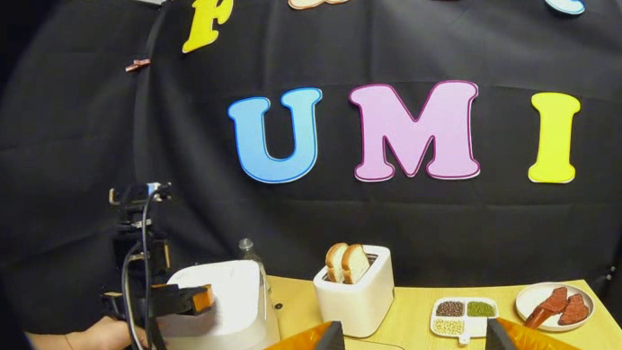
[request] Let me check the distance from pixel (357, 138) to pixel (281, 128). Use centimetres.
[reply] 24.7 cm
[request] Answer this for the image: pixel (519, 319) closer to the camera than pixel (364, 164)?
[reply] Yes
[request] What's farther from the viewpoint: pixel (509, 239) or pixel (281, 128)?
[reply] Pixel (281, 128)
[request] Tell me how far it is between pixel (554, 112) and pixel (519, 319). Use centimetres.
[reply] 63.0 cm
